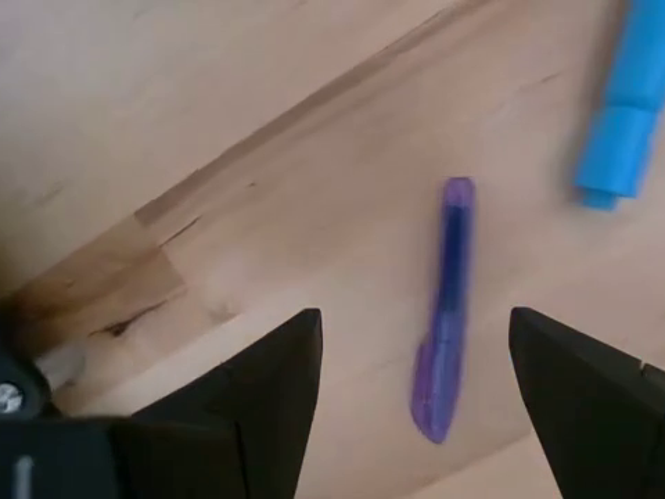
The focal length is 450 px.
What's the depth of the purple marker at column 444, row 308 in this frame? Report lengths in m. 0.145 metres
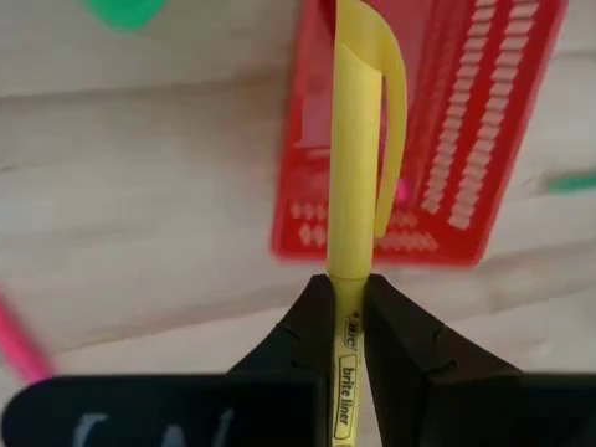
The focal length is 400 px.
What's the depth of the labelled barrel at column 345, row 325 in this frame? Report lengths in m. 0.096 metres
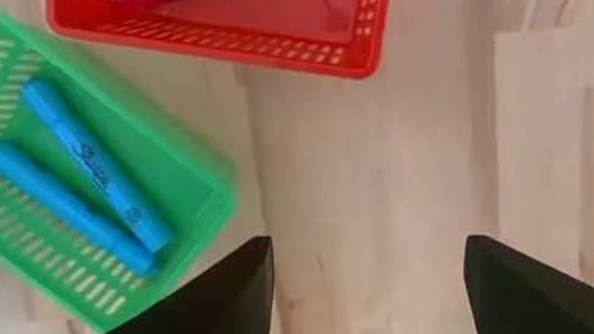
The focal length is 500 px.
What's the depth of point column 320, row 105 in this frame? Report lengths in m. 0.282 metres
